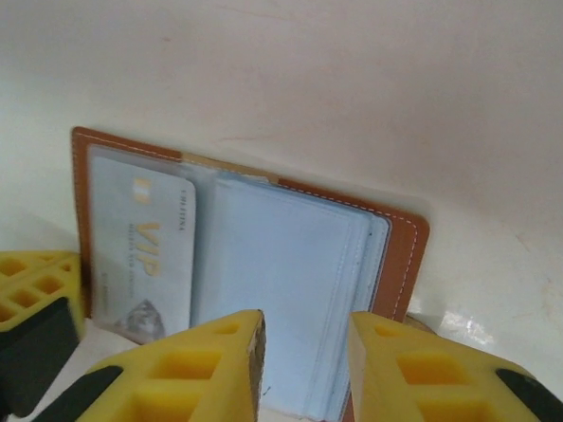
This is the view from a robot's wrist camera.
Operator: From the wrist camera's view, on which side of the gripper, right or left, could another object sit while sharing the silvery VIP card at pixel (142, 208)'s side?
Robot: left
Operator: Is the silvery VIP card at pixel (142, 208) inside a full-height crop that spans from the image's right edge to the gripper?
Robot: no
